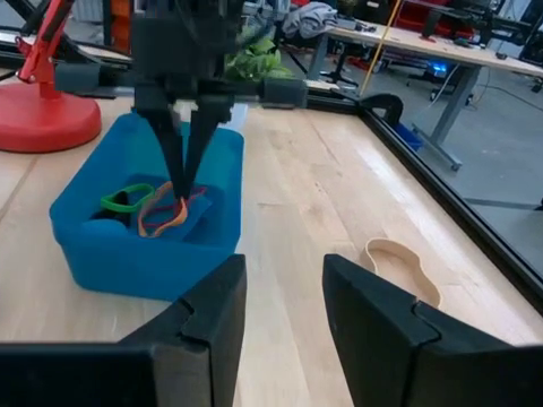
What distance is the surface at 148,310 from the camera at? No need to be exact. 26 centimetres
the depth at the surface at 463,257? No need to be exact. 41 centimetres
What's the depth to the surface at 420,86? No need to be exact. 448 centimetres
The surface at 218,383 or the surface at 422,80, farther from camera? the surface at 422,80
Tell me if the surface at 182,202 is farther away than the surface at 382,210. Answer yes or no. no
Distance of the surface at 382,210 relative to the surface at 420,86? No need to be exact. 456 centimetres
